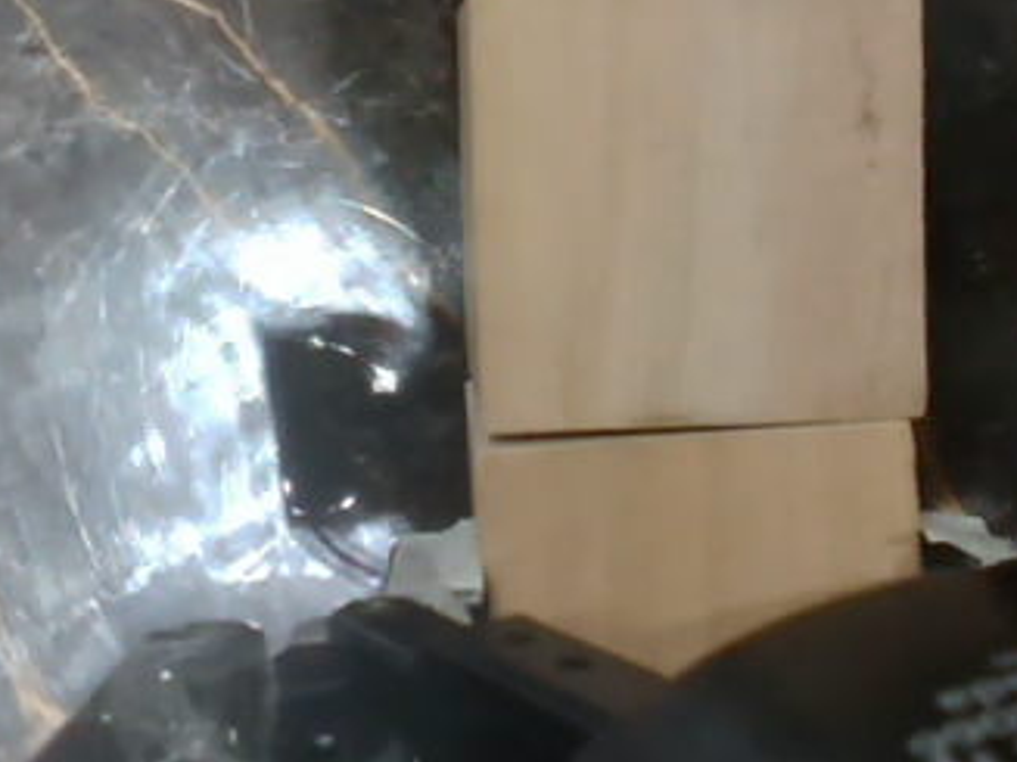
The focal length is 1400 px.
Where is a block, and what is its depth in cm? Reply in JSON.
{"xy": [695, 119], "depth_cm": 18.2}
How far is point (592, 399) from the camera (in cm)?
18.4
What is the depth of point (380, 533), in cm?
24.2
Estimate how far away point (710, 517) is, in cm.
18.4
